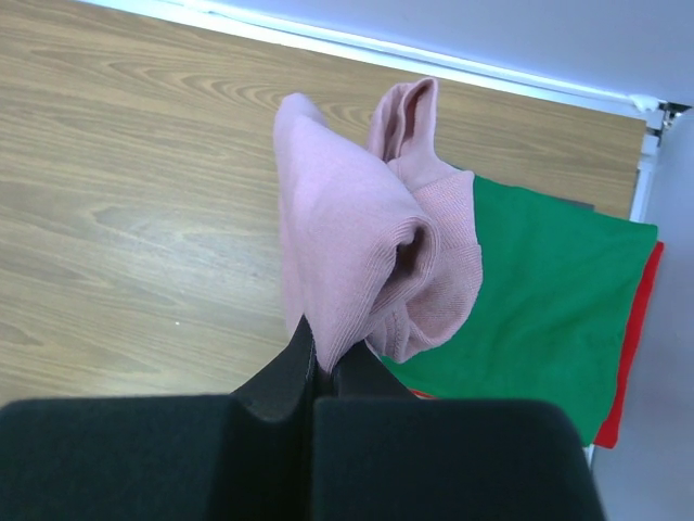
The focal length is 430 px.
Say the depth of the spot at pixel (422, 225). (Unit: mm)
As far as I can tell, the spot at pixel (422, 225) is 106 millimetres from the camera.
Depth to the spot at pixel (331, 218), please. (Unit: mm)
The depth of the spot at pixel (331, 218) is 112 millimetres.
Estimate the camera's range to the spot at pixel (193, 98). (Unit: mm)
The camera depth at the spot at pixel (193, 98) is 473 millimetres.
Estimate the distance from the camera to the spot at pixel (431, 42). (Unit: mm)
Measured from the camera, the spot at pixel (431, 42) is 453 millimetres away.
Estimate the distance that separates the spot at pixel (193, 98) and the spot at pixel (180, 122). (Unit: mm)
A straight line from the spot at pixel (193, 98) to the spot at pixel (180, 122) would be 31 millimetres long.
